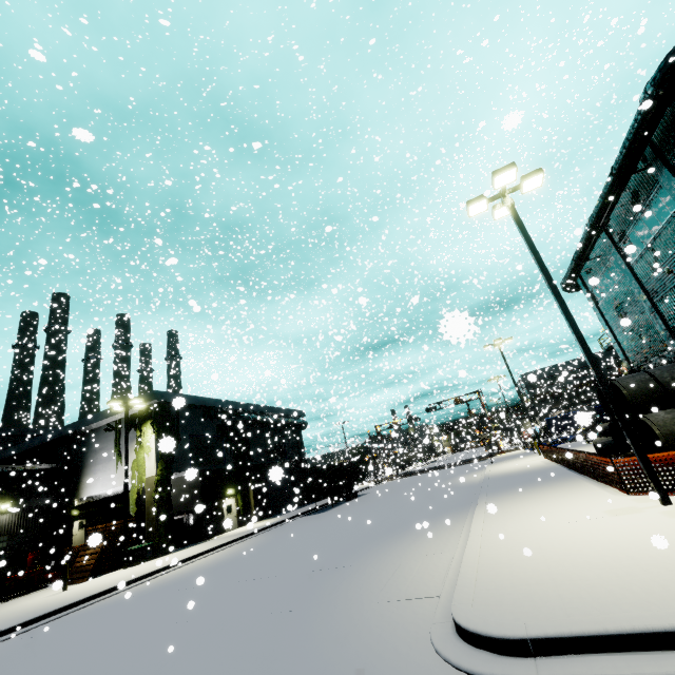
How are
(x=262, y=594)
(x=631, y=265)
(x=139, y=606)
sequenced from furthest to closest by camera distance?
(x=631, y=265) > (x=139, y=606) > (x=262, y=594)

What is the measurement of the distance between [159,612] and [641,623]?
11856 millimetres

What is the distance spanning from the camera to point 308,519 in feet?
82.9

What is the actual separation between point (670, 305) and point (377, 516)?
2157 cm

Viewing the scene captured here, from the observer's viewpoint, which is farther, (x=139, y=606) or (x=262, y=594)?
(x=139, y=606)

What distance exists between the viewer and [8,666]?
334 inches

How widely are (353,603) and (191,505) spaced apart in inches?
933

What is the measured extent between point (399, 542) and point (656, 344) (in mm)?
24044

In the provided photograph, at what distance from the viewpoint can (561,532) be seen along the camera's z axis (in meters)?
7.80

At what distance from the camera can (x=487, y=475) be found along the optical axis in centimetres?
2341

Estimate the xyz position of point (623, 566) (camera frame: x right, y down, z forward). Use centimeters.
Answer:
(456, 365, 537)

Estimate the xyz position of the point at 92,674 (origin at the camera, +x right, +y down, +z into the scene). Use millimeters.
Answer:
(-4950, 6802, 6812)

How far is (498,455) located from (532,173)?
42.3 metres

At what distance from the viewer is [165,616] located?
9.55 metres

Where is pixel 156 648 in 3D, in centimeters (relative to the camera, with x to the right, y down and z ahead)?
(-396, 679, 738)

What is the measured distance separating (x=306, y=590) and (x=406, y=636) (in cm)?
443

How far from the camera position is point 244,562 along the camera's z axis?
575 inches

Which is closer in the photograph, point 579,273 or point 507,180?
point 507,180

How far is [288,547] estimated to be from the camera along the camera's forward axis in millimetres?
15594

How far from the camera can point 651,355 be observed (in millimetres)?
24547

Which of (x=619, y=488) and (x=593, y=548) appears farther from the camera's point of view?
(x=619, y=488)

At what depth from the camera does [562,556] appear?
20.9 ft

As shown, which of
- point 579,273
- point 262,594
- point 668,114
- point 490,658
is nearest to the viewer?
point 490,658
